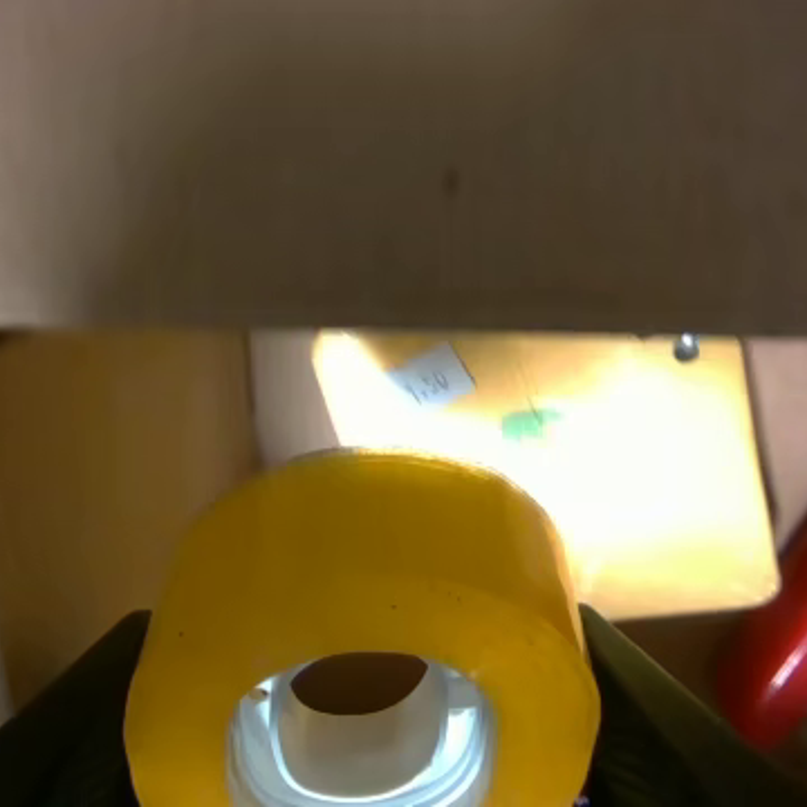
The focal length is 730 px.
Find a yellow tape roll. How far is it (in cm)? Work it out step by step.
Pixel: (375, 552)
Endpoints: (151, 629), (579, 629)
Apparent size = 579 − 151 = 428 px
Real size ≈ 3.9 cm
Distance from the camera = focal length × real size / apparent size = 730 × 3.9 / 428 = 6.7 cm
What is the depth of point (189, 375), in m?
0.132
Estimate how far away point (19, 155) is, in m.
0.056
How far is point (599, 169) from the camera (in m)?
0.052
